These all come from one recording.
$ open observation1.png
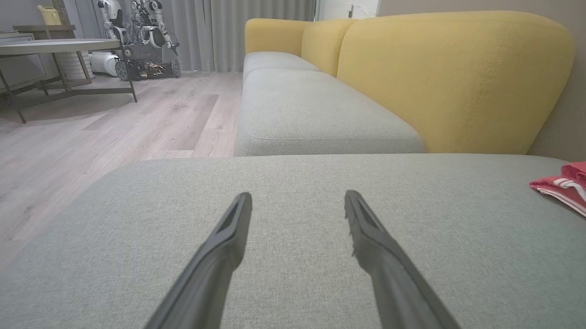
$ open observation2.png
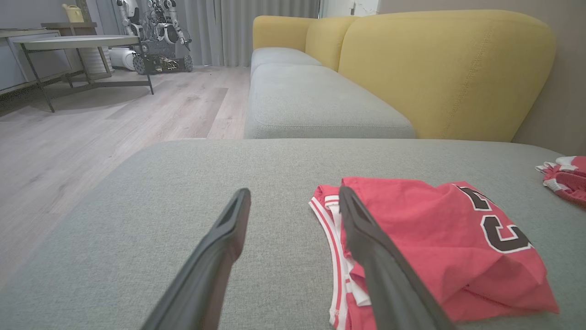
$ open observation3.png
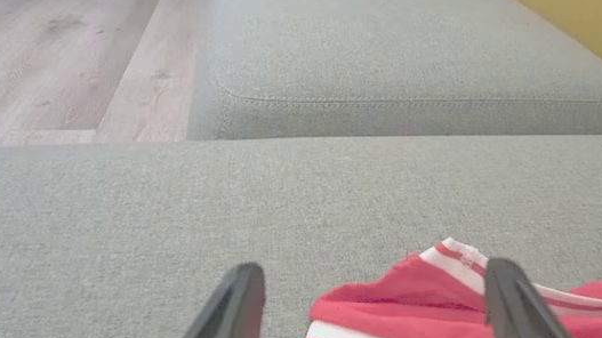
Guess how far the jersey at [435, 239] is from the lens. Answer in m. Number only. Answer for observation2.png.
0.226
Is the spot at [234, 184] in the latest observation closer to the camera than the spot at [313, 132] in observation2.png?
Yep
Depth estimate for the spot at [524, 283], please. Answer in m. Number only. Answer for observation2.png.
0.189
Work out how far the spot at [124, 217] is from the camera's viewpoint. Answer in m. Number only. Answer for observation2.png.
0.279
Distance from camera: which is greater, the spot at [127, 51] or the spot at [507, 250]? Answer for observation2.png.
spot at [127, 51]
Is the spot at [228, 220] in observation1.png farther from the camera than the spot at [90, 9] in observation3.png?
Nope
